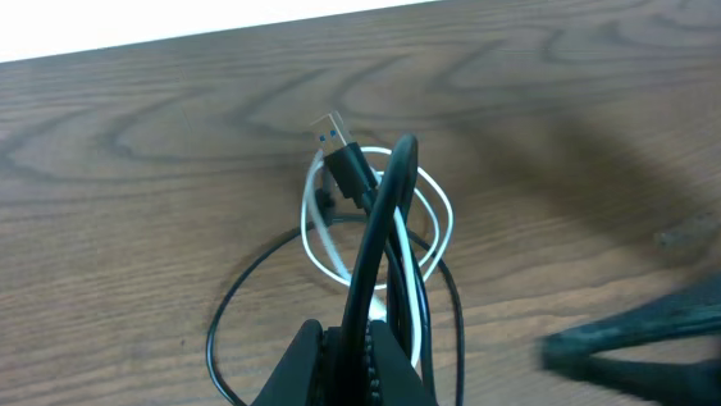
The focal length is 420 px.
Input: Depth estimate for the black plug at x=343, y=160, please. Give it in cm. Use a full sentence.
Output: The black plug at x=343, y=160 has a depth from the camera of 15.9 cm.
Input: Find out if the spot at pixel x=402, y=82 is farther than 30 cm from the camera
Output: Yes.
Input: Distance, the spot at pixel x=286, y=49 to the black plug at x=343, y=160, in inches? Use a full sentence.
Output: As the crow flies, the spot at pixel x=286, y=49 to the black plug at x=343, y=160 is 11.4 in.
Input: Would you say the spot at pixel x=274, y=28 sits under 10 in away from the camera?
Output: No.
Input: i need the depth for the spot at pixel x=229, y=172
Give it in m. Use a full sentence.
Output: The estimated depth of the spot at pixel x=229, y=172 from the camera is 0.353 m.
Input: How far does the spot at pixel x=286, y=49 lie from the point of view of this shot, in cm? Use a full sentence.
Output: Measured from the camera, the spot at pixel x=286, y=49 is 40.5 cm away.
